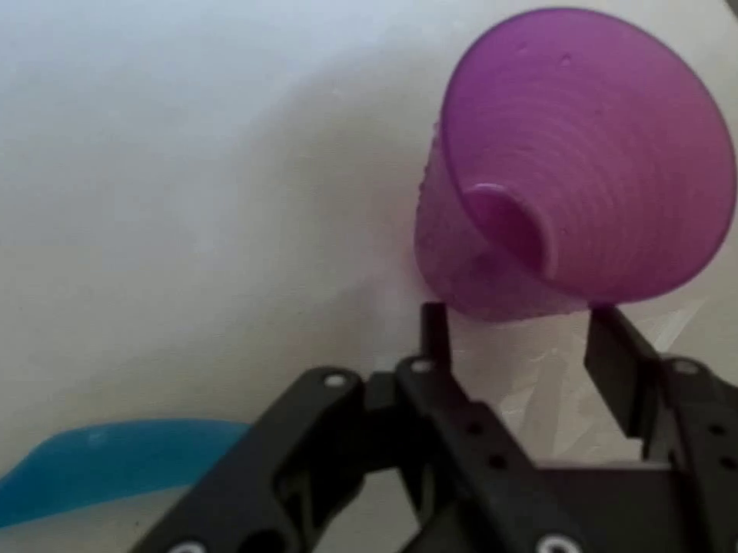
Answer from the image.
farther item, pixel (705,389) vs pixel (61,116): Pixel (61,116).
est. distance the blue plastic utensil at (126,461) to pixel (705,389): 15.8 cm.
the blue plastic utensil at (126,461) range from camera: 17.4 cm.
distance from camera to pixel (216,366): 18.7 cm.
